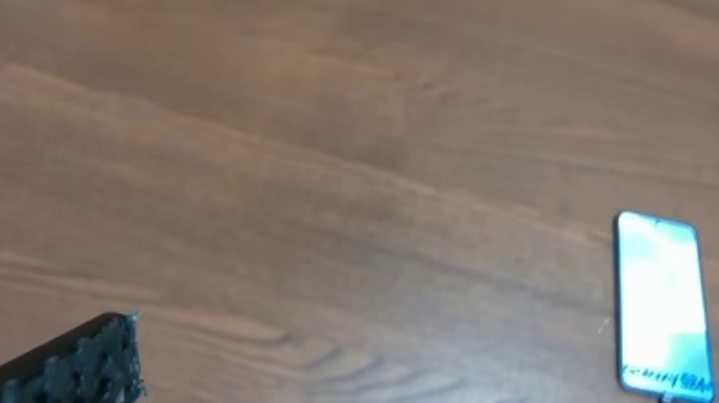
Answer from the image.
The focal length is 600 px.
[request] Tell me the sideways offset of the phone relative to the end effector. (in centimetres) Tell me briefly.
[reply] 19.4 cm right, more or less.
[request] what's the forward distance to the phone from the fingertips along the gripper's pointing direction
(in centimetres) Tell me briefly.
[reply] Roughly 28.5 cm ahead of the tips.
